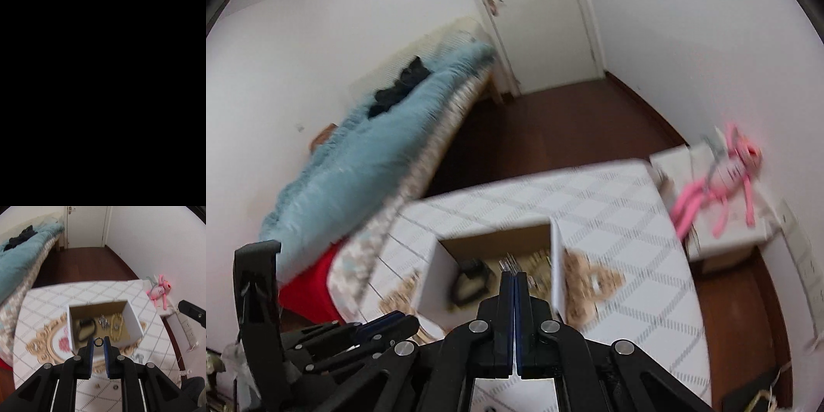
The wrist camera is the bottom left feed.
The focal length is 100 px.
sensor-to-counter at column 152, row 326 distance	326 mm
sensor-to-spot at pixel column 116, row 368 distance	69 mm
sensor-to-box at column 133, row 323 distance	263 mm
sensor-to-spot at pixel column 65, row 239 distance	1552 mm
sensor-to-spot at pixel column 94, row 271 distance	1256 mm
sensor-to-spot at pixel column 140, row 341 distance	286 mm
